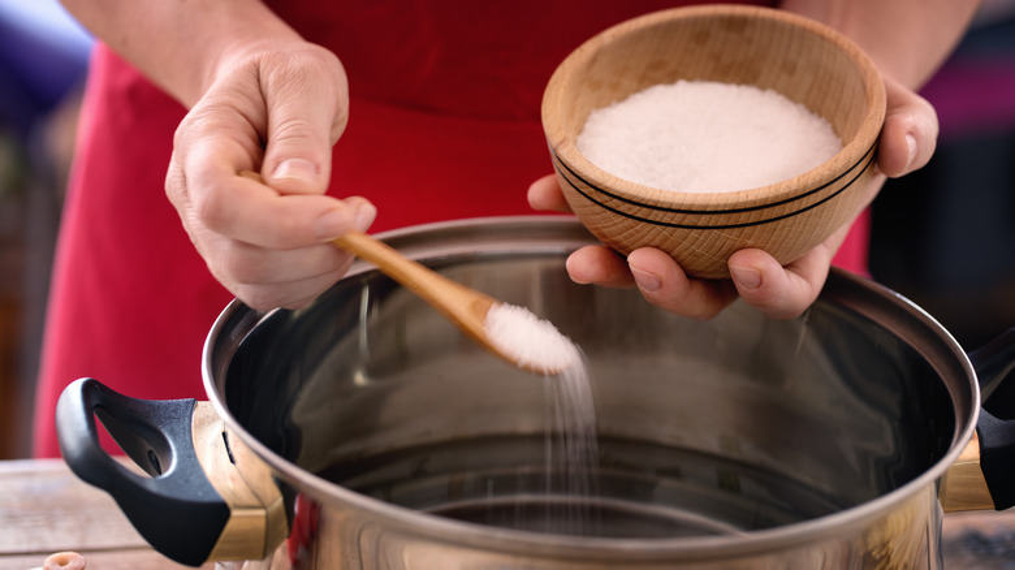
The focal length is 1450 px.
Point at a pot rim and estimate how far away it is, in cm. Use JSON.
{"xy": [613, 544], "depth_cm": 51.5}
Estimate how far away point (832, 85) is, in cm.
72.0
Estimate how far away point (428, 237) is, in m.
0.757
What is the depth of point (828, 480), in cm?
74.9
